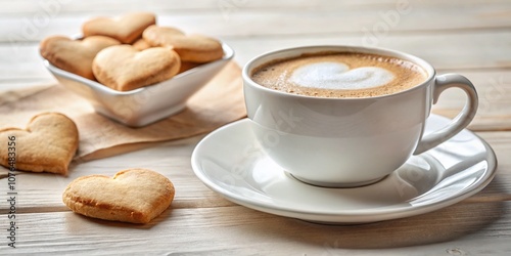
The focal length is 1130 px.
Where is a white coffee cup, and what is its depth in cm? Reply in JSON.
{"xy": [349, 123], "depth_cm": 56.1}
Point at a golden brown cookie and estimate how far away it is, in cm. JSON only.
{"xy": [121, 196], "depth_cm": 56.8}
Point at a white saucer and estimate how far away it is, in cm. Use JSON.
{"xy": [344, 205], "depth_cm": 56.4}
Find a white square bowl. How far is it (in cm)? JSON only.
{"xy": [144, 96], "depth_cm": 68.2}
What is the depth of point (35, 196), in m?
0.598
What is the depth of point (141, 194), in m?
0.572
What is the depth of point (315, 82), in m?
0.595
